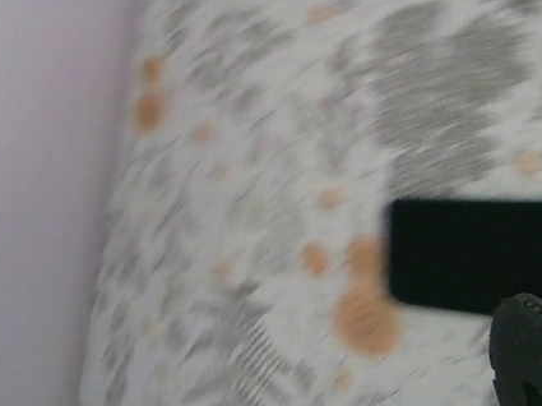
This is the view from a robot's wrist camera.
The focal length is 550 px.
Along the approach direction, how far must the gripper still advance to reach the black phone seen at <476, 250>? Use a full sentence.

The approach-axis offset between the TCP and the black phone seen at <476, 250> is 205 mm.

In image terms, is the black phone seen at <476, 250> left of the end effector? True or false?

False.

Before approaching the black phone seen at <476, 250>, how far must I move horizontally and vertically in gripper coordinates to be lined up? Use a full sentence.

The in-plane displacement from the gripper axis to the black phone seen at <476, 250> amounts to 154 mm to the right and 139 mm down.

